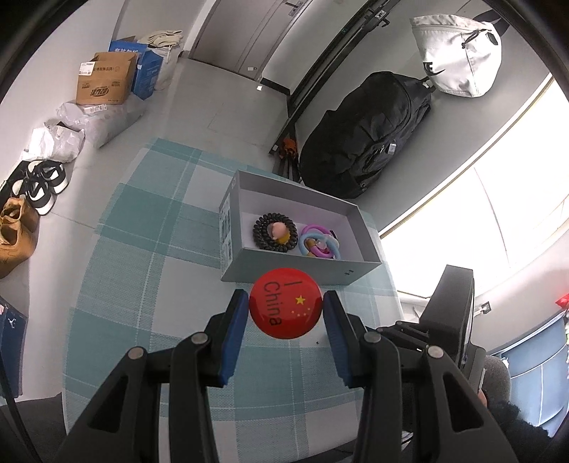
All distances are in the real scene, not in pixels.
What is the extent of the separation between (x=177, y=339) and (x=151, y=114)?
1208 mm

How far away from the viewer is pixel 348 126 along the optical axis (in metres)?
0.485

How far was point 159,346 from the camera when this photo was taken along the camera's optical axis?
0.143 meters

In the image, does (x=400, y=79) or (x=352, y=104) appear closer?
(x=400, y=79)

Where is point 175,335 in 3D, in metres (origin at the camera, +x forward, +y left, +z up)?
(0.155, 0.091, -0.077)

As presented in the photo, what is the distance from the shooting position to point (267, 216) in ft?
0.866

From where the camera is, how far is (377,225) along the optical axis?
54.2 centimetres

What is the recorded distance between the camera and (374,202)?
571 mm

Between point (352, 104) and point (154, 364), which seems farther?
point (352, 104)

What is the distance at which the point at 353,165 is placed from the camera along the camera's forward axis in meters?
0.523

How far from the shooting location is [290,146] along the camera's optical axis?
3.775ft

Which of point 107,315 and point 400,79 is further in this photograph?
point 400,79

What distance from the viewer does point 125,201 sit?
0.186m

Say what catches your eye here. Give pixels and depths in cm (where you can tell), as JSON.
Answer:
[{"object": "grey open box", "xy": [295, 192], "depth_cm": 25.8}, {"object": "red round badge", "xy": [286, 303], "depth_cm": 11.3}, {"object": "black spiral hair tie", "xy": [275, 233]}, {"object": "black backpack", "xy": [366, 132], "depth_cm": 45.1}, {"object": "teal plaid cloth", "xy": [142, 249], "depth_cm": 17.6}, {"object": "white bag", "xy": [459, 57]}]

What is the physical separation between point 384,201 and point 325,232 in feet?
1.077

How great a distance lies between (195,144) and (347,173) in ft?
2.466

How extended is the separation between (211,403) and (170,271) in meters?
0.123

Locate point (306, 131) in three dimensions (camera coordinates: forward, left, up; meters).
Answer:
(1.169, -0.128, 0.659)
